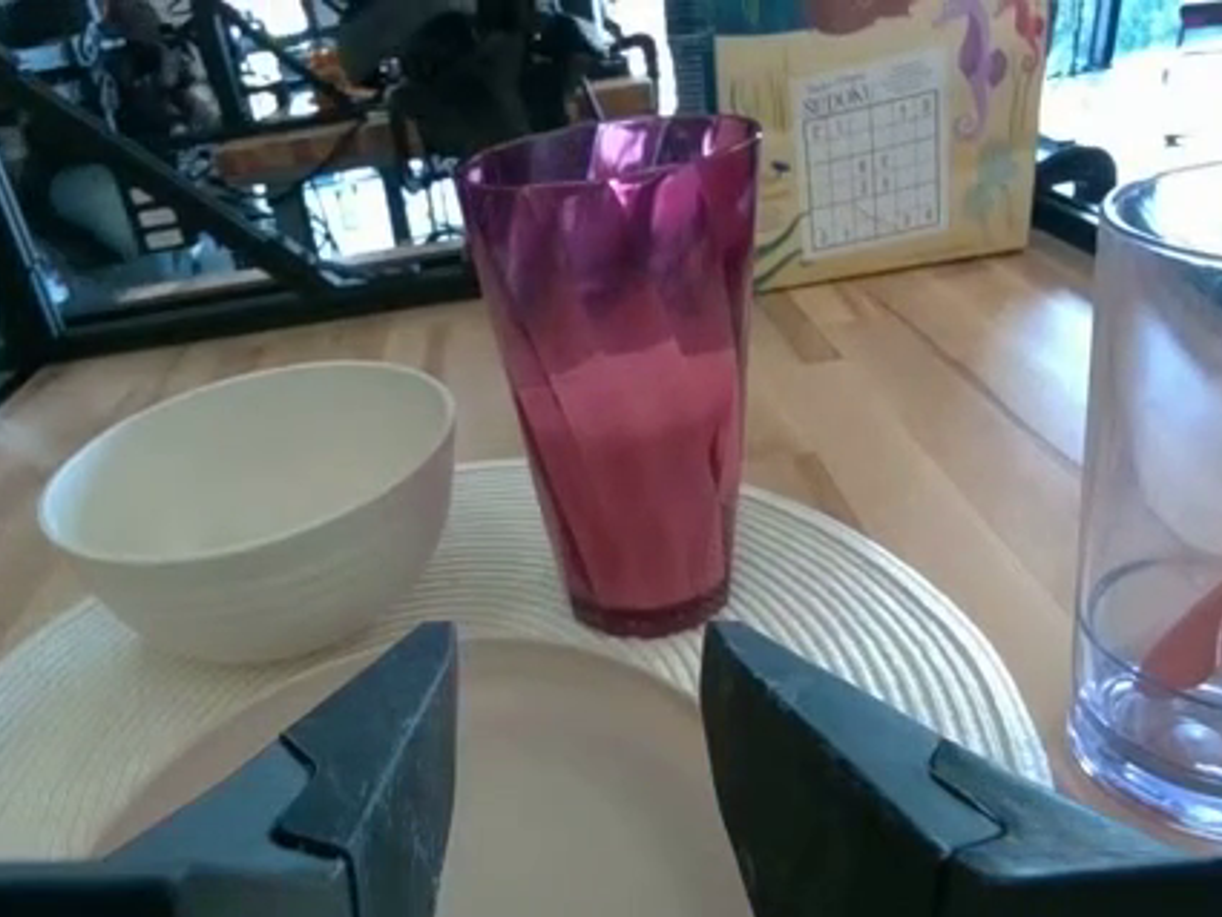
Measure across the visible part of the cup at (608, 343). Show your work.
Real size ≈ 17.1 cm
Endpoints: (608, 122), (608, 633)
Apparent size = 633 − 122 = 511 px
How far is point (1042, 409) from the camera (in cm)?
42.5
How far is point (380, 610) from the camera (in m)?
0.330
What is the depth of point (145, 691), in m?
0.343
